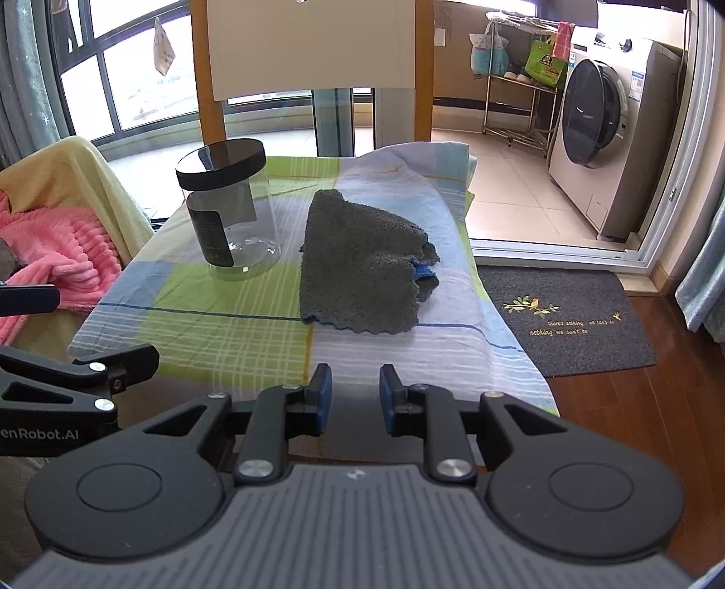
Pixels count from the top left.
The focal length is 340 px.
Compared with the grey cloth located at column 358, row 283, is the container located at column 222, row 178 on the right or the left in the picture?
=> Left
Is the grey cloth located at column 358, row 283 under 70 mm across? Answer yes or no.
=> No
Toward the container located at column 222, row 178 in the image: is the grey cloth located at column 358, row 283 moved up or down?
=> Up
